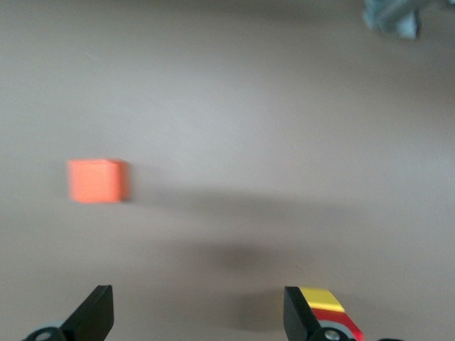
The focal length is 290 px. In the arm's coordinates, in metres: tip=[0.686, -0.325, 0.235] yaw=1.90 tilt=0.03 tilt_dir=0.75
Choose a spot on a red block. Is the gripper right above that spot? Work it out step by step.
Red block: pixel (324, 315)
Spot straight below the gripper: (208, 209)
Offset right in the picture: about 0.141 m
Offset up in the picture: about -0.124 m
Picture right, in the arm's axes = (cos(yaw), sin(yaw)) = (cos(1.90), sin(1.90)) = (-0.323, 0.946)
Picture up, in the arm's axes = (-sin(yaw), cos(yaw)) = (-0.946, -0.323)
Move = offset right * picture right + offset up * picture up = 0.141 * (-0.323, 0.946) + (-0.124) * (-0.946, -0.323) = (0.072, 0.173) m
Target = tip + move = (0.686, -0.325) + (0.072, 0.173) = (0.758, -0.152) m
Length of the move = sqrt(0.072^2 + 0.173^2) = 0.187 m
Lined up (within 0.02 m)? 0.187 >= 0.02, so no
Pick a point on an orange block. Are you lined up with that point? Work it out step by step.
Orange block: pixel (97, 180)
Spot straight below the gripper: (208, 209)
Offset right in the picture: about -0.132 m
Offset up in the picture: about 0.048 m
Picture right, in the arm's axes = (cos(yaw), sin(yaw)) = (cos(1.90), sin(1.90)) = (-0.323, 0.946)
Picture up, in the arm's axes = (-sin(yaw), cos(yaw)) = (-0.946, -0.323)
Move = offset right * picture right + offset up * picture up = -0.132 * (-0.323, 0.946) + 0.048 * (-0.946, -0.323) = (-0.003, -0.140) m
Target = tip + move = (0.686, -0.325) + (-0.003, -0.140) = (0.683, -0.465) m
Length of the move = sqrt((-0.003)^2 + (-0.140)^2) = 0.140 m
Lined up (within 0.02 m)? 0.140 >= 0.02, so no
